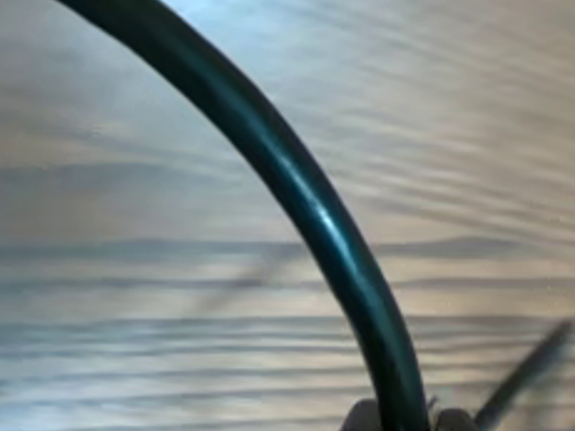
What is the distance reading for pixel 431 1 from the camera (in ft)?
0.69

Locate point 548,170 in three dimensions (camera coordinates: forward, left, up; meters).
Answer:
(0.237, -0.079, 0.013)

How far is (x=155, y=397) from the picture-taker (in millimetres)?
221

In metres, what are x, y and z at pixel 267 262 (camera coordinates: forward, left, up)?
(0.219, 0.004, -0.012)

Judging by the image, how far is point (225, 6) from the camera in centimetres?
19.7

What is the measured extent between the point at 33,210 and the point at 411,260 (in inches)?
3.94

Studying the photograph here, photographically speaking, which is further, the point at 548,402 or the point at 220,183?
the point at 548,402

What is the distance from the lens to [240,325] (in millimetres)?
221

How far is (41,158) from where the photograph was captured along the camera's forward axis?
19.6 centimetres

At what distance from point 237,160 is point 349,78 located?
0.04 meters

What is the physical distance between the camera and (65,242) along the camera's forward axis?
7.98 inches

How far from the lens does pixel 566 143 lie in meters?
0.24

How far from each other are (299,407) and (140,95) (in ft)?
0.32

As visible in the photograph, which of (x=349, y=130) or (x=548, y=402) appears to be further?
(x=548, y=402)

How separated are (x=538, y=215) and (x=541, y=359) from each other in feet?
0.16

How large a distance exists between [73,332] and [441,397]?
109 millimetres

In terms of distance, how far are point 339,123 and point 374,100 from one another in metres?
0.01

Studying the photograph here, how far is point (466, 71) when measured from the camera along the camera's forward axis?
21.9cm

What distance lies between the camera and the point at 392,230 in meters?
0.23

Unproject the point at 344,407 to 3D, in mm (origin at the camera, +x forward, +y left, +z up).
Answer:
(238, -17, -55)
